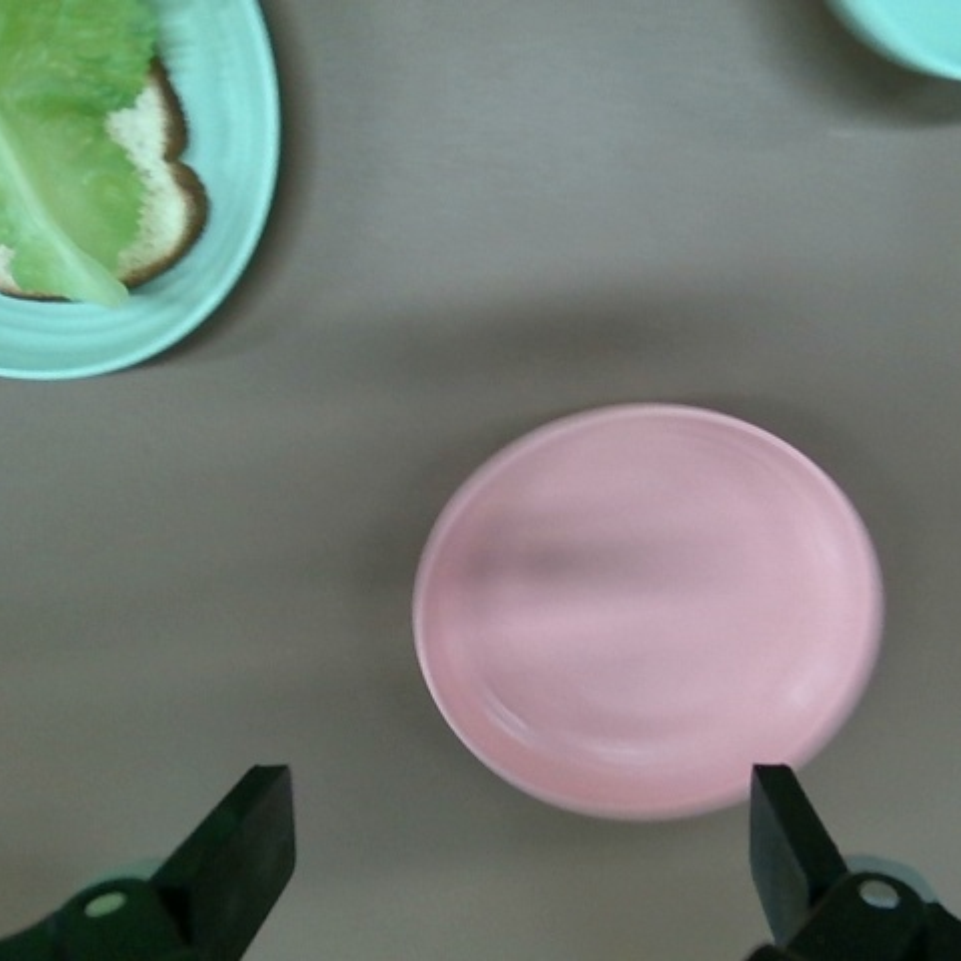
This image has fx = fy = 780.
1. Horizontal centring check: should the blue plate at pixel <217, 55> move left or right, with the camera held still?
Right
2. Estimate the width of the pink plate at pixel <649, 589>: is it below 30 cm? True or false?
True
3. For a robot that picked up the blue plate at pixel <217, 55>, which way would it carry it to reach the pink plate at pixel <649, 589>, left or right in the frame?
Right
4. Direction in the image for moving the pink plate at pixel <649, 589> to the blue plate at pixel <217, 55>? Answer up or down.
Up
